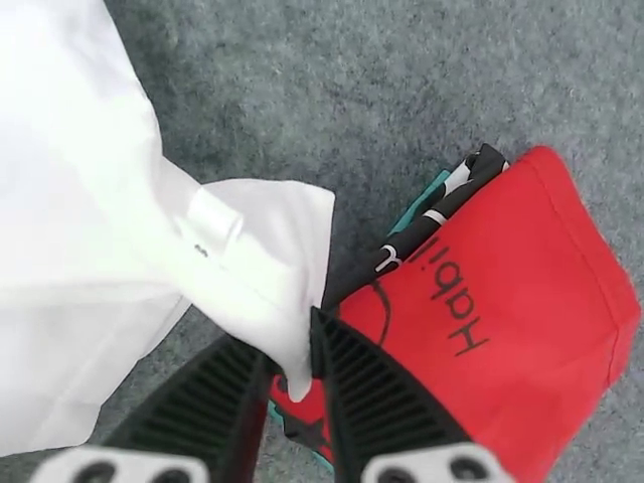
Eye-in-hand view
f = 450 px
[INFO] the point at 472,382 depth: 8.5 in
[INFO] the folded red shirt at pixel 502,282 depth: 7.9 in
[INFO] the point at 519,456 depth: 8.9 in
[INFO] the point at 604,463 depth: 14.1 in
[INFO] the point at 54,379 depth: 6.8 in
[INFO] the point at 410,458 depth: 2.9 in
